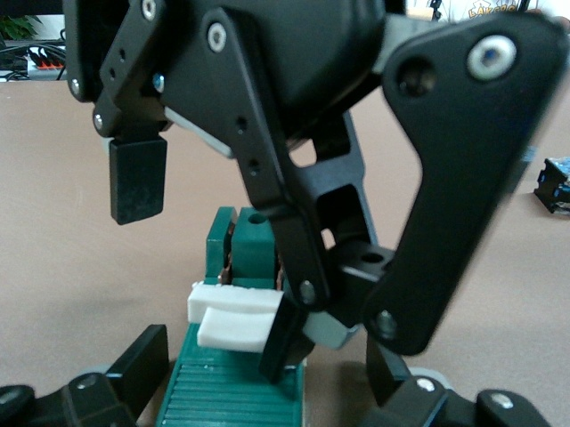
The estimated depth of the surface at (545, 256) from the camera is 205mm.
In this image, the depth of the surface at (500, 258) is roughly 204mm.
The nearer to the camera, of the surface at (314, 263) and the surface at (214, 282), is the surface at (314, 263).
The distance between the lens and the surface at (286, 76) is 76mm.
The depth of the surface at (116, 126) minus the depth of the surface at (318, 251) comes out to 38mm.
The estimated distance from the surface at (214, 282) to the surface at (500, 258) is 169mm.
